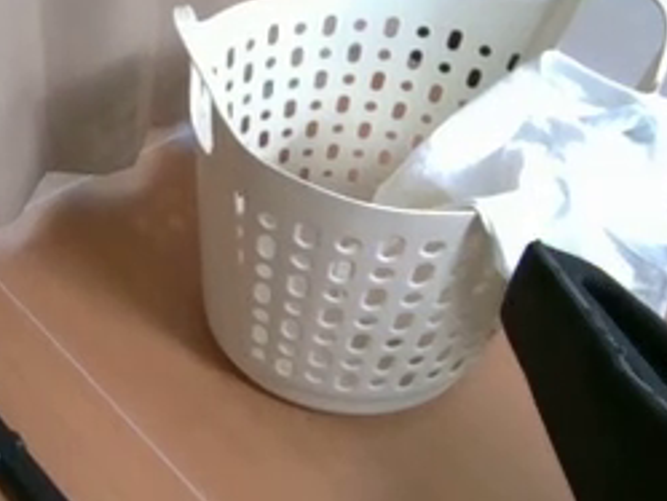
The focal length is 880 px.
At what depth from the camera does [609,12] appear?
1.345m

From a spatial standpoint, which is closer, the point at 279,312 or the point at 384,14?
the point at 279,312

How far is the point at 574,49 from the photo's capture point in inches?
55.10

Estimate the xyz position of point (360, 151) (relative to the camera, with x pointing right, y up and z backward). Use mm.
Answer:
(26, 123, -1147)

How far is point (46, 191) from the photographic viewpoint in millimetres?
1165

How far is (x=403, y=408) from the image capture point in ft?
3.233

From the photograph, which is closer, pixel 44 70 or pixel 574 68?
pixel 574 68

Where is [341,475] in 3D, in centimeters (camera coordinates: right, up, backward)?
(0.6, -23.6, -93.6)

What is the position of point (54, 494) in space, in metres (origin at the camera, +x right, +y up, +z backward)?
(-0.268, -0.237, -0.808)

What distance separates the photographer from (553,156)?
0.802 metres

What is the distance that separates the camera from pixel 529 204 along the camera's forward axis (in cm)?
76.7

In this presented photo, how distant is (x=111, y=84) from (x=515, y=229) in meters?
0.569

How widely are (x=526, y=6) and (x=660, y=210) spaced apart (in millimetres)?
305

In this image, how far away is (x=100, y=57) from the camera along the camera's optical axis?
1056mm

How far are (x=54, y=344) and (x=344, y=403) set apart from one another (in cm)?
33.8

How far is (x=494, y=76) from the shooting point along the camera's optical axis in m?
1.059

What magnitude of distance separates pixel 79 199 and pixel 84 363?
29.2cm

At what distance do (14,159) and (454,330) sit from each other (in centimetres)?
55.9

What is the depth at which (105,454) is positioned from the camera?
2.930 feet

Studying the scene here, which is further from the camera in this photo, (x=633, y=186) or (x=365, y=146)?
(x=365, y=146)

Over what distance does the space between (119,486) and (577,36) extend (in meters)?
0.930
